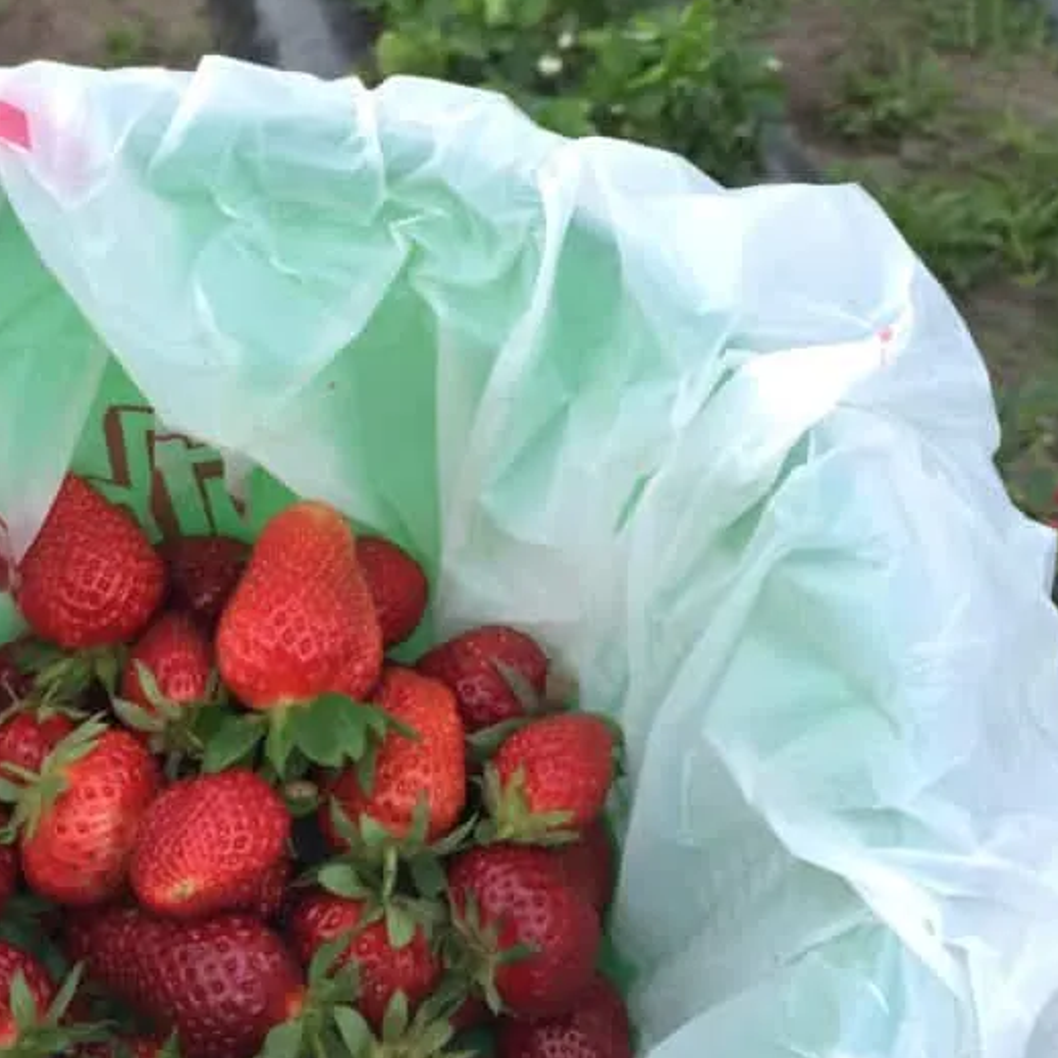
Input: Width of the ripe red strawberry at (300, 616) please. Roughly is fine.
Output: About 31 mm.
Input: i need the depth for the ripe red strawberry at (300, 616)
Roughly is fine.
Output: About 550 mm.
